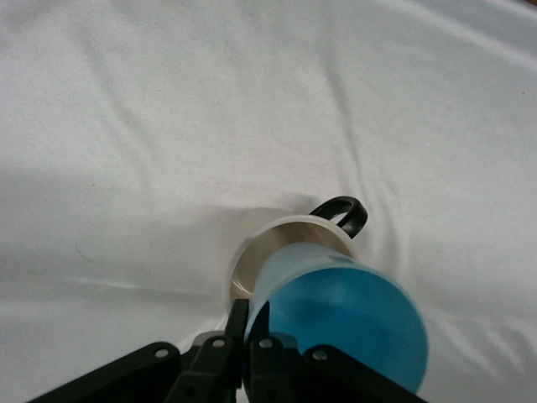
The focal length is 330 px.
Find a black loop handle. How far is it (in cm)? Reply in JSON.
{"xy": [340, 205], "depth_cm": 27.5}
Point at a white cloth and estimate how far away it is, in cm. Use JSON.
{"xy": [157, 119], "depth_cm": 26.0}
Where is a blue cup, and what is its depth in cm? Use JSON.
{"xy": [327, 298], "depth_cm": 19.5}
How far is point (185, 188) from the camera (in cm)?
26.9
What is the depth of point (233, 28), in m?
0.267
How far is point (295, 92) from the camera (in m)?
0.283
